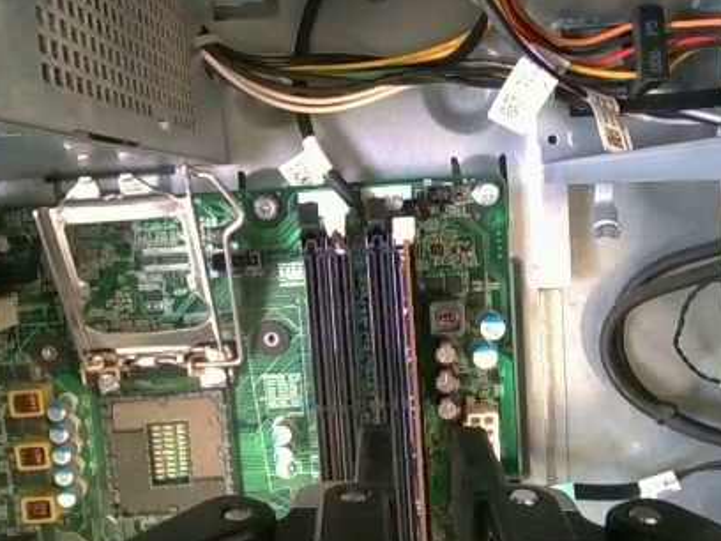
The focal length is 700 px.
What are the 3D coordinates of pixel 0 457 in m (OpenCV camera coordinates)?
(-0.122, 0.063, 0.239)

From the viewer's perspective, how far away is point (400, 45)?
0.755ft

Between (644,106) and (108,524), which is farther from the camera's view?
(108,524)

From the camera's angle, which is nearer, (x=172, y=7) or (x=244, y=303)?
(x=172, y=7)

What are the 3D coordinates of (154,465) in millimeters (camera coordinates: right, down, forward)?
(-69, 66, 238)

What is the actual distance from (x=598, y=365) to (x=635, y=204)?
5.8cm

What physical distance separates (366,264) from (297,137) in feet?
0.163

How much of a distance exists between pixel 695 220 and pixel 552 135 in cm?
6.0

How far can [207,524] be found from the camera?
0.342 ft

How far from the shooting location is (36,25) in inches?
4.03

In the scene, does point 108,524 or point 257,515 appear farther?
point 108,524

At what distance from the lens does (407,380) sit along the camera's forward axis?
0.737 feet

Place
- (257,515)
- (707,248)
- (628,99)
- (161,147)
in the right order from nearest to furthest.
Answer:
1. (257,515)
2. (161,147)
3. (628,99)
4. (707,248)

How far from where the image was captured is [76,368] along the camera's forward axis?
9.24 inches

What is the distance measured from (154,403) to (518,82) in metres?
0.154

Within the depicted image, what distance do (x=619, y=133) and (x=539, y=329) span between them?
7.9cm

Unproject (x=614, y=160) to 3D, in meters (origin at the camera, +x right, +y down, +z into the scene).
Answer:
(0.059, -0.026, 0.160)

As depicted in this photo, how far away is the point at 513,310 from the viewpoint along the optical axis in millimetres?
240

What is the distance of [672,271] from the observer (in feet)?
0.775

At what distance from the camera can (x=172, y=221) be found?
9.01 inches

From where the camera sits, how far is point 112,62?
0.134 meters

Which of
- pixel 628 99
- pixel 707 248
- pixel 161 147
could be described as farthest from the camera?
pixel 707 248

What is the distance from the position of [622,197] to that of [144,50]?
0.164m
